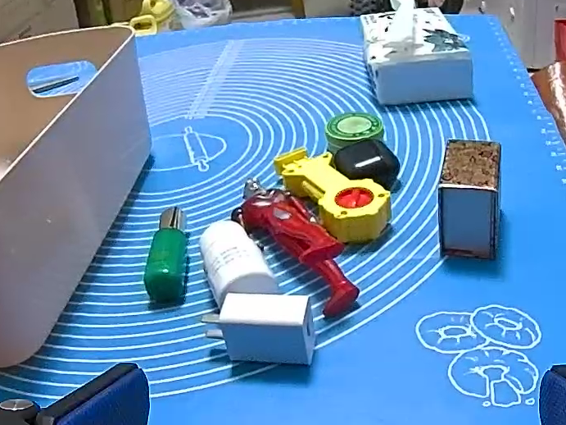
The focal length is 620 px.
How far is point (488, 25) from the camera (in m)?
0.715
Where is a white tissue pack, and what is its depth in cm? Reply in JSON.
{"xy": [417, 60], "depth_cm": 53.0}
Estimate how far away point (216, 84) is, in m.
0.628
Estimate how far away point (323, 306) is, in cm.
35.8
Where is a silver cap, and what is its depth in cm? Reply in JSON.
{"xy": [170, 218], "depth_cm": 41.2}
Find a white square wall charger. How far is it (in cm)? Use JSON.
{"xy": [272, 328], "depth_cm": 30.9}
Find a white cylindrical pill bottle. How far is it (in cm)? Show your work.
Pixel: (235, 262)
Endpoints: (206, 275), (261, 251)
Span in pixels = √((261 − 206)² + (275 − 251)²) = 60 px
True span ≈ 3.5 cm
Distance = focal length × true span / span in pixels = 620 × 3.5 / 60 = 36.2 cm
